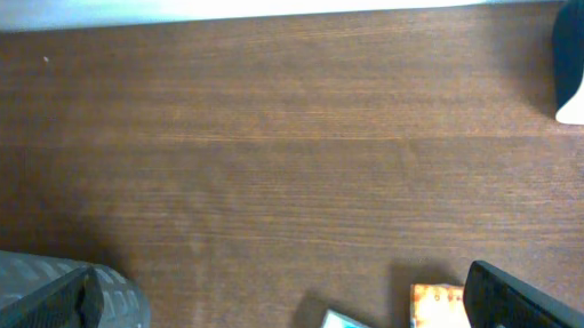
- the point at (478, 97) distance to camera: 371 mm.
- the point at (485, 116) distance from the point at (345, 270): 204 mm.
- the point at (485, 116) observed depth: 366 mm.
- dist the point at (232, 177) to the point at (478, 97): 260 mm.
